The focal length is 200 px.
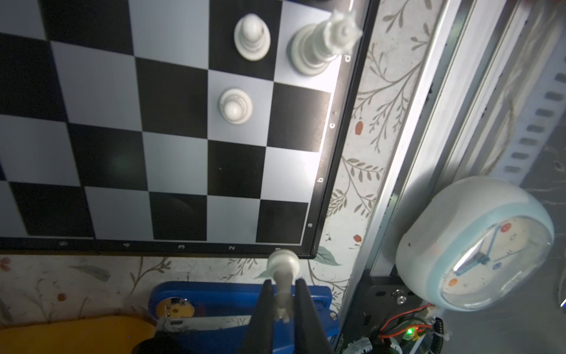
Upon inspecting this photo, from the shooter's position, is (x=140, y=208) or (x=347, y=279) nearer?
(x=140, y=208)

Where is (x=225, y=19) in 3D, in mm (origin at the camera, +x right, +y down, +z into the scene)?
(-26, -66, 89)

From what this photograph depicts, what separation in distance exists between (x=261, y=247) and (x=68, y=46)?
0.445 ft

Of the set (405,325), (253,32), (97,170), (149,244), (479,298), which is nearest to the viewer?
(253,32)

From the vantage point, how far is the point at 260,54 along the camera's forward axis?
91 millimetres

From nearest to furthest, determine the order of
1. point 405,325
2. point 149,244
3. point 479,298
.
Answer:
point 149,244 → point 479,298 → point 405,325

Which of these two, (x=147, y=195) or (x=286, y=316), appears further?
(x=147, y=195)

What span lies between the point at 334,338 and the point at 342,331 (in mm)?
13

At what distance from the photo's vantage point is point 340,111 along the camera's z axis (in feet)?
0.363

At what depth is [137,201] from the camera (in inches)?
4.48

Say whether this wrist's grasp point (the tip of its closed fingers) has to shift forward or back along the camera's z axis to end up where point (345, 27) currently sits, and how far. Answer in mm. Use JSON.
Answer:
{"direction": "back", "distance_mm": 33}

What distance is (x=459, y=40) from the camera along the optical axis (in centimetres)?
12.3

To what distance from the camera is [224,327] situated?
145 millimetres

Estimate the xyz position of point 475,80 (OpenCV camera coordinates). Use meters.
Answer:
(0.129, -0.060, 0.133)

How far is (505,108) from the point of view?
14.2cm

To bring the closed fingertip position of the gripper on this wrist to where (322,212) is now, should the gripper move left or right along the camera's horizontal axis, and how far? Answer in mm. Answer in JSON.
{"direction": "right", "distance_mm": 27}

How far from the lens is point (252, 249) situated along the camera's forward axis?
0.451ft

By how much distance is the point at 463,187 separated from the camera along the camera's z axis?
5.57 inches

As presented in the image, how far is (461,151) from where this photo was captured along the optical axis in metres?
0.152

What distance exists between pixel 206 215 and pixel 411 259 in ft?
0.499

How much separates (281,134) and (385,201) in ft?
0.342

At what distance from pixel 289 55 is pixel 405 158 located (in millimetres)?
110

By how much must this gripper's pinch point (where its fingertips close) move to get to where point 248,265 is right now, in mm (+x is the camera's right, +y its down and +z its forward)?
(-28, 17, 69)

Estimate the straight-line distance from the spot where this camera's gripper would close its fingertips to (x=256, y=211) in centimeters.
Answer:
4.8

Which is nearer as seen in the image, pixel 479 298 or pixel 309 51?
pixel 309 51

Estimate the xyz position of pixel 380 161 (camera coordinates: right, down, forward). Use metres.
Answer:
(0.071, -0.011, 0.145)

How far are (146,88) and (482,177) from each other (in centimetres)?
21.8
